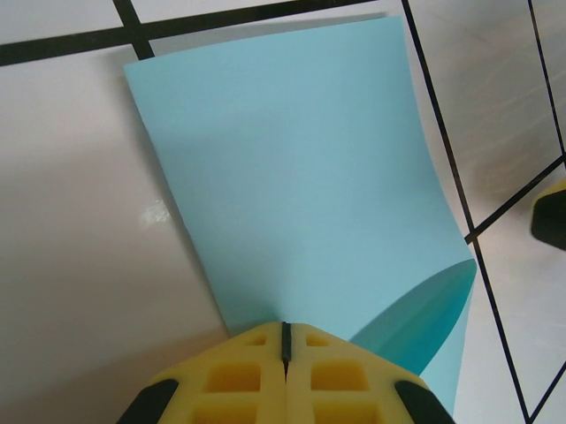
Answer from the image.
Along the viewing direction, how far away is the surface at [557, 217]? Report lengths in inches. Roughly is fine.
~5in

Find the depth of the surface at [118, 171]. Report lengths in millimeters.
~78mm

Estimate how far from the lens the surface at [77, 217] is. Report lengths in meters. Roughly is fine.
~0.07m

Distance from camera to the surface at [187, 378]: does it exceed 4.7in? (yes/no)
no

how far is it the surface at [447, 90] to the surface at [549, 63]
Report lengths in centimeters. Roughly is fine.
~10cm

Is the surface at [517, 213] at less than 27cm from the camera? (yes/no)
yes

